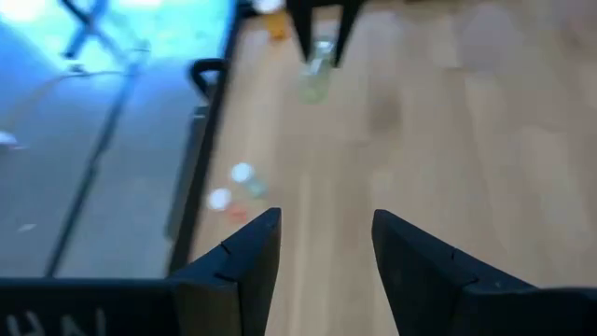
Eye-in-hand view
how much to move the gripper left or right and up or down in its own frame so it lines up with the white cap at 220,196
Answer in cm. left by 11.4 and down by 10.5
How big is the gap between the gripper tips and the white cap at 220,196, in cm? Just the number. 29.7
